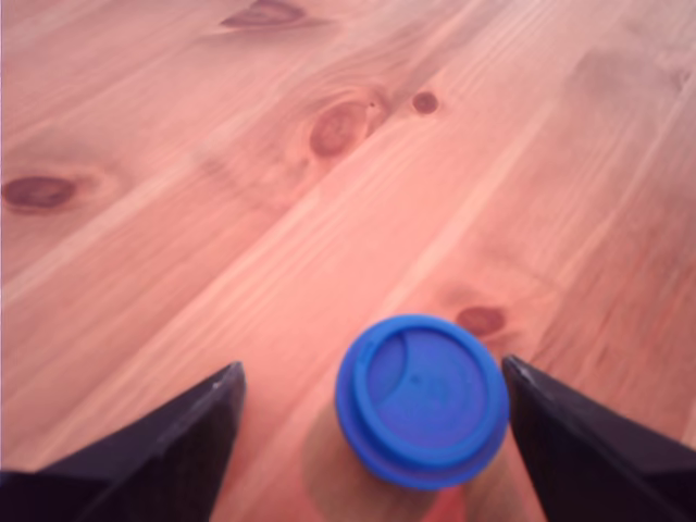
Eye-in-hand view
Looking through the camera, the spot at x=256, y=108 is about 7.8 in away.
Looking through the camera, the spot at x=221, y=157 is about 7.2 in away.
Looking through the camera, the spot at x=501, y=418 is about 4.0 in away.
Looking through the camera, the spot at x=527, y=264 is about 6.7 in away.
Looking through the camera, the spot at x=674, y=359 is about 6.1 in away.
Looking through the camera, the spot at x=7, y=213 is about 6.4 in away.
